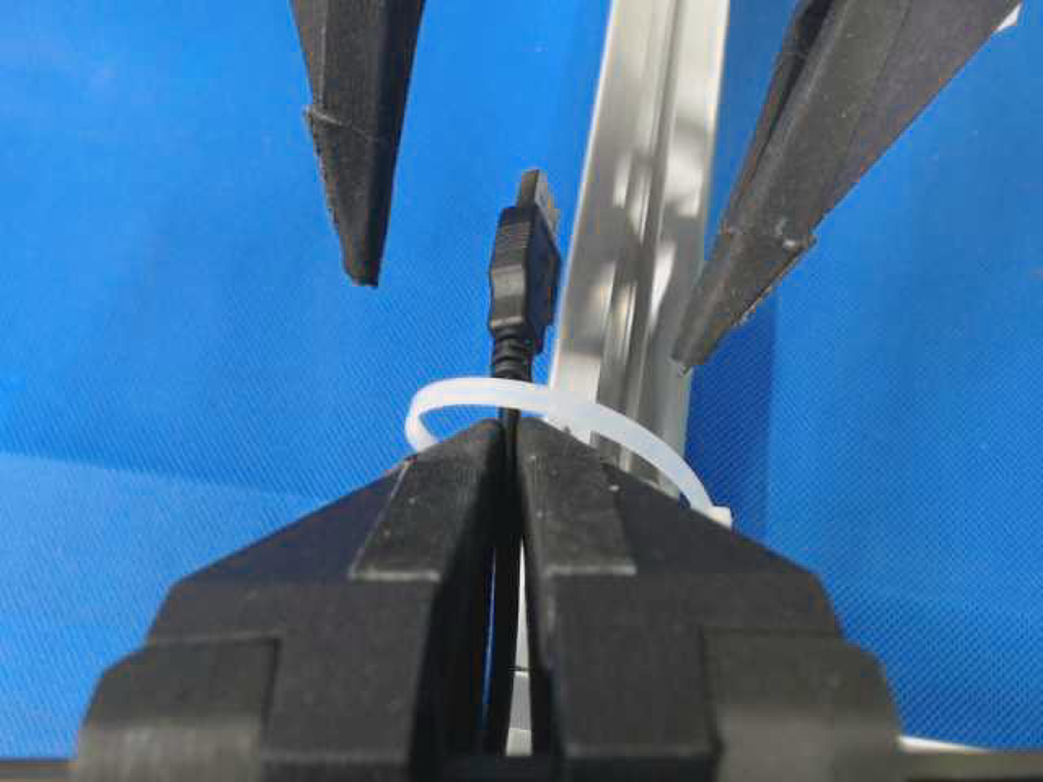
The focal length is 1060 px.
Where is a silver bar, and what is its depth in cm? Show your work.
Position in the image: (636, 259)
Endpoints: (579, 213), (704, 225)
Apparent size = √((704 - 579)² + (225 - 213)²) = 126 px
Physical size ≈ 2.7 cm
Depth = focal length · physical size / apparent size = 1060 · 2.7 / 126 = 22.7 cm
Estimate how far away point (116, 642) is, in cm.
22.3
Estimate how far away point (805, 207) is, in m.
0.12
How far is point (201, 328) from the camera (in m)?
0.26
